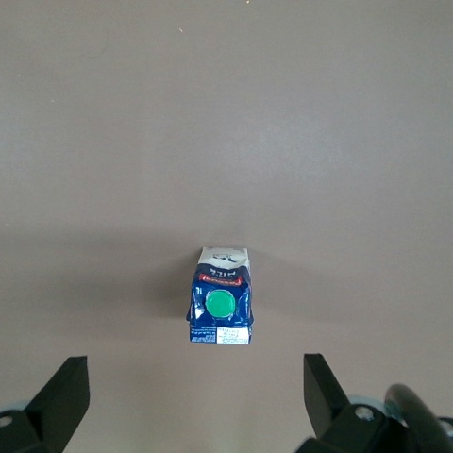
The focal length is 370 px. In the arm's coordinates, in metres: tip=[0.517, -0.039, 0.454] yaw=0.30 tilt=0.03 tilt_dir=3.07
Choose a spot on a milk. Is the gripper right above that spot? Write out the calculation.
Milk: pixel (220, 308)
Where the gripper would land: (219, 235)
Offset right in the image ≈ 0.004 m
Offset up in the image ≈ -0.059 m
Image right, in the arm's axes = (cos(yaw), sin(yaw)) = (cos(0.30), sin(0.30)) = (0.955, 0.296)
Image up, in the arm's axes = (-sin(yaw), cos(yaw)) = (-0.296, 0.955)
Move = offset right × image right + offset up × image up = 0.004 × (0.955, 0.296) + (-0.059) × (-0.296, 0.955) = (0.021, -0.055) m
Goal = tip + move = (0.517, -0.039) + (0.021, -0.055) = (0.538, -0.094) m
Distance to move = √(0.021² + (-0.055)²) = 0.059 m
Lined up (within 0.02 m)? 0.059 ≥ 0.02, so no
